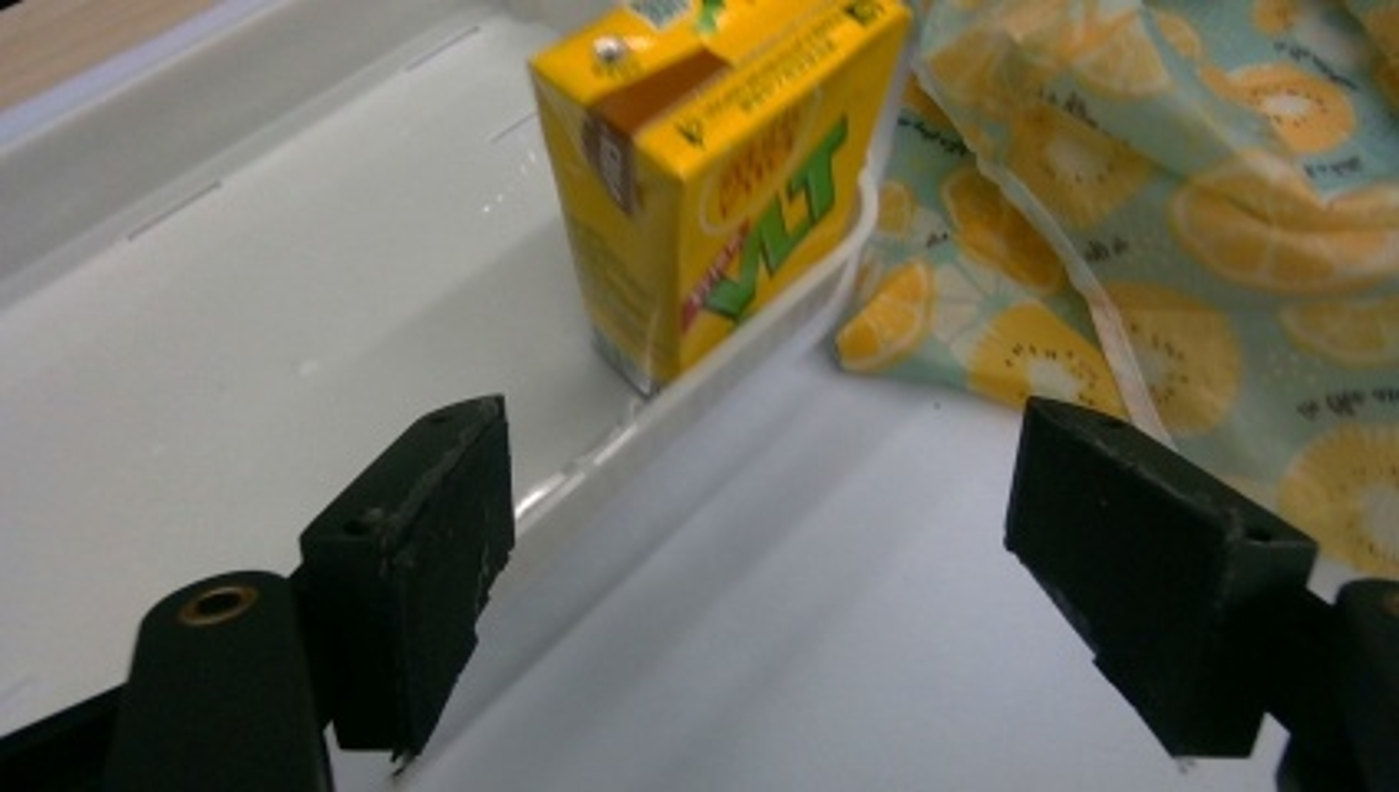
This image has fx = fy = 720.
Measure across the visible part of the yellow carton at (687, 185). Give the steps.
Real size ≈ 6.9 cm
Endpoints: (567, 214), (866, 144)
Size in the image = √((866 - 567)² + (214 - 144)²) = 307 px
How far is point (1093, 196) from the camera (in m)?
0.195
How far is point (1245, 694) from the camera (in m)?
0.069
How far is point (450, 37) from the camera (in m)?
0.287
